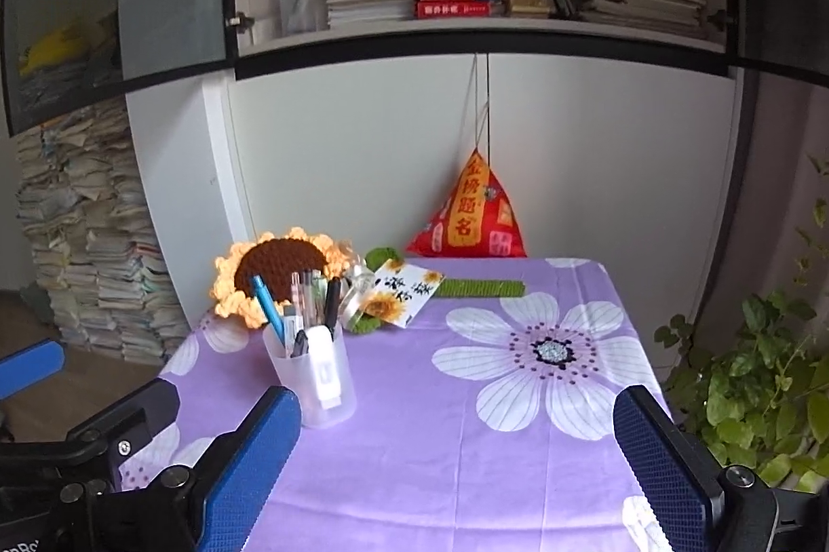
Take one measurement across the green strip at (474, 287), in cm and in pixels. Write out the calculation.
True size ≈ 11.4 cm
Opposite edges: (439, 287), (525, 287)
Apparent size = 525 - 439 = 86 px
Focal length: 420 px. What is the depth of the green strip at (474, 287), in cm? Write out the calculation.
Distance from the camera = focal length * true size / apparent size = 420 * 11.4 / 86 = 55.7 cm
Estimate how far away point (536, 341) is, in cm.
47.6
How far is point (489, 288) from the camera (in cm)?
55.2
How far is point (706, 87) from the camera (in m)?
0.671
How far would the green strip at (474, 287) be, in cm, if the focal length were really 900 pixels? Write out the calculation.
Distance from the camera = focal length * true size / apparent size = 900 * 11.4 / 86 = 119.3 cm
